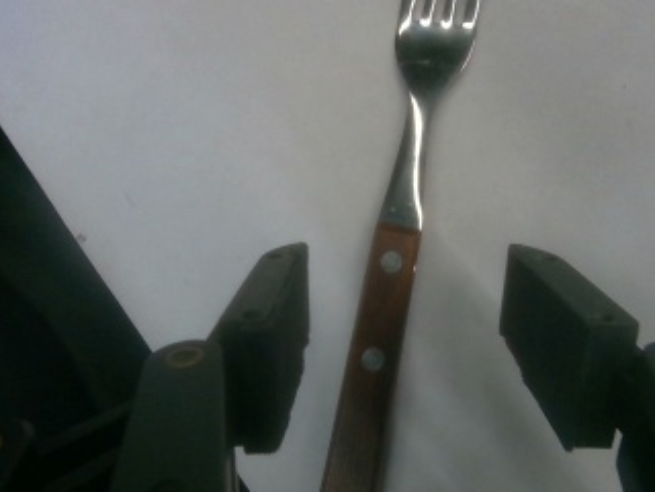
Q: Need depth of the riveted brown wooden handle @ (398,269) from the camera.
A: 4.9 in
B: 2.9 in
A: A
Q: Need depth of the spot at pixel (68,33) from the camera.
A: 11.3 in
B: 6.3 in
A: B
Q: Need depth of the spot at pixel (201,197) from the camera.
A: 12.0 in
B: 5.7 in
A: B
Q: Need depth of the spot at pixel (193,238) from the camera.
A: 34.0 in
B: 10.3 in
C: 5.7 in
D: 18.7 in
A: C
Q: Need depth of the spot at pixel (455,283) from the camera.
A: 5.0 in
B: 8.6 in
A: A
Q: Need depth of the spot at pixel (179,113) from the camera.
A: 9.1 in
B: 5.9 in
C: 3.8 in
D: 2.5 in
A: B
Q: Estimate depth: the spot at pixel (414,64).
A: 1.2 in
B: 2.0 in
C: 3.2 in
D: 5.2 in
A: D
